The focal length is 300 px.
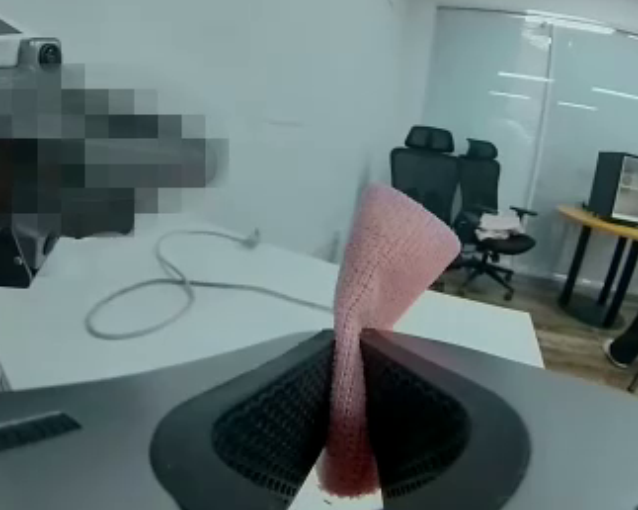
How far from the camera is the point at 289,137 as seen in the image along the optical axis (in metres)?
1.218

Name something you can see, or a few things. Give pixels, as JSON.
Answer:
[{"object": "cloth", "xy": [384, 248]}]

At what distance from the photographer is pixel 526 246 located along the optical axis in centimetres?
192.3

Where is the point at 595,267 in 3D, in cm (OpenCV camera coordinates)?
(249.1, 26.2, 210.7)

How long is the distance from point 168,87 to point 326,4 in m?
0.968

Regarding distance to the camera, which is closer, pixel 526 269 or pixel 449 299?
pixel 449 299

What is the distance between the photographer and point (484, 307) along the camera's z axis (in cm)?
57.1

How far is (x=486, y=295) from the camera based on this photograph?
2.112 metres

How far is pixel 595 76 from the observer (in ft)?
5.168

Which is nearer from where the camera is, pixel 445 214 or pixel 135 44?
pixel 135 44

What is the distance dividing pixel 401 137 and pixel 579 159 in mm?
1633

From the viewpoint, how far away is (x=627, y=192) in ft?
4.441

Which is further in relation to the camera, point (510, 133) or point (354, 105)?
point (510, 133)

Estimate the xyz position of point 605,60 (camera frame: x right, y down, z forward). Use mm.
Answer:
(2439, -1523, 1476)

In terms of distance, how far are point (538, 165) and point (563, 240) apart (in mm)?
741

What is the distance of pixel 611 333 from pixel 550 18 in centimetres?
263.8

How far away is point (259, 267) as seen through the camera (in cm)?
67.4

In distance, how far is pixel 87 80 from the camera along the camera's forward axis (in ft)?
1.598
